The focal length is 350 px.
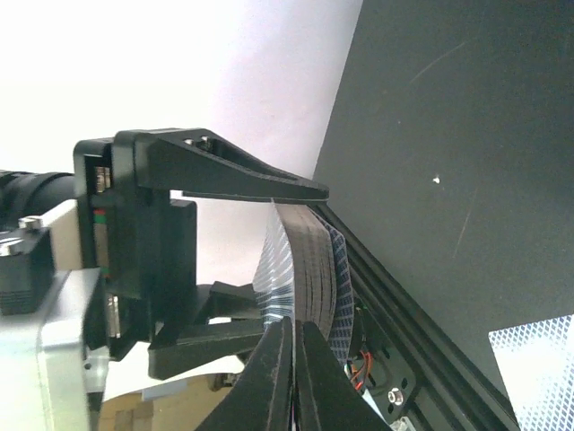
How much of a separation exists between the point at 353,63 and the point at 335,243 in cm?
42.9

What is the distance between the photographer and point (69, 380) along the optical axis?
3.60 inches

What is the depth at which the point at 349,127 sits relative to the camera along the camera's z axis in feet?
1.568

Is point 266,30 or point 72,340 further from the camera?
point 266,30

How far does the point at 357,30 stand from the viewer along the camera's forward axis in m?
0.475

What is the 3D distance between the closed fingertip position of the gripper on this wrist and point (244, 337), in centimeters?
7.4

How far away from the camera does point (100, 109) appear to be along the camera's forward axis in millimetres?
500

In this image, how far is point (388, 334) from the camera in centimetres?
34.8

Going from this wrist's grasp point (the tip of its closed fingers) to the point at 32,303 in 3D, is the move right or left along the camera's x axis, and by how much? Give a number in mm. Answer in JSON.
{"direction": "left", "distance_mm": 68}

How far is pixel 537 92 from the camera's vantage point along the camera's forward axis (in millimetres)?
239

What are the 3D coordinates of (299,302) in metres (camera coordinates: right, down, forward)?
(0.005, 0.027, 0.112)

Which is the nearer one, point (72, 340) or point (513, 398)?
point (72, 340)

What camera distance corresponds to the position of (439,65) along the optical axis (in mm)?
329

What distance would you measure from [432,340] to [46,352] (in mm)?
304

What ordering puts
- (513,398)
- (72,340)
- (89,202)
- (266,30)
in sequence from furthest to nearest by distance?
1. (266,30)
2. (513,398)
3. (89,202)
4. (72,340)

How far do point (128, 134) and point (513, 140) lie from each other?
25.8 centimetres

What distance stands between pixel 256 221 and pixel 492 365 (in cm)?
48.1

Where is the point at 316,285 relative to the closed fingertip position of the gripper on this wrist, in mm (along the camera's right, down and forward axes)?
(8, -11, 19)

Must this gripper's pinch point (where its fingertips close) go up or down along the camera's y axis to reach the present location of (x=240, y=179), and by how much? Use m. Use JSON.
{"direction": "up", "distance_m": 0.048}

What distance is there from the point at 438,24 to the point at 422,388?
0.339 m

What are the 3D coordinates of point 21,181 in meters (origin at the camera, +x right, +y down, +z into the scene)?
(-0.125, -0.017, 0.166)

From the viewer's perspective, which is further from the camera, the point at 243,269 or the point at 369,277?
the point at 243,269

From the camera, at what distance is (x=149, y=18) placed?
0.465 meters

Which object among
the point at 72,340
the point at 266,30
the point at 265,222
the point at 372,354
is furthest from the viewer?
the point at 265,222

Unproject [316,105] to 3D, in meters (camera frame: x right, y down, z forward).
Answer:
(0.055, -0.187, 0.590)

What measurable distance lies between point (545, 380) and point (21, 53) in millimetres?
628

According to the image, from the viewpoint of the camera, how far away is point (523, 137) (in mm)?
246
